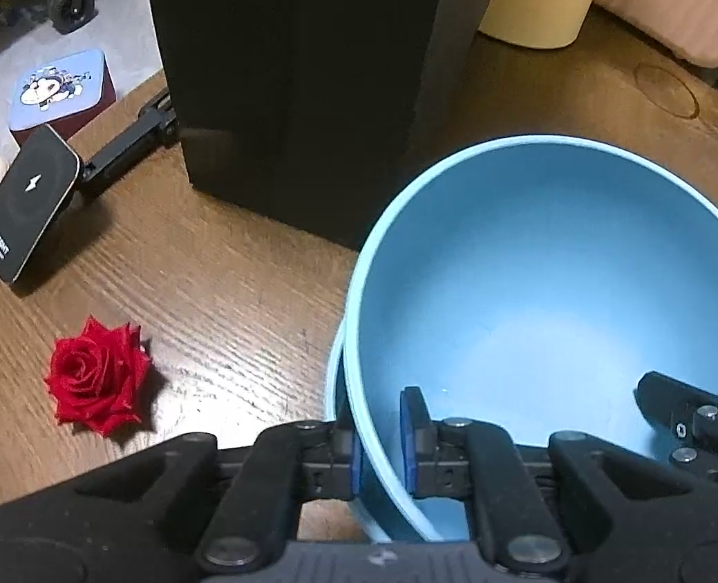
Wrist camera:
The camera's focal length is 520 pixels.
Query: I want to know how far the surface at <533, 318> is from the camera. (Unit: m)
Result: 0.201 metres.
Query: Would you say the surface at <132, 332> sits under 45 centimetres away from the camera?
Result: Yes.
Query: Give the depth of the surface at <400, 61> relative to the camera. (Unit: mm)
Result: 177 millimetres.
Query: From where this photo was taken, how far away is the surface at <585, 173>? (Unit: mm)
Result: 171 millimetres.
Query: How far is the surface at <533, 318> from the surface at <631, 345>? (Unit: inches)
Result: 1.8 inches.
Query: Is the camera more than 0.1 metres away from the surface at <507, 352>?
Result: Yes.
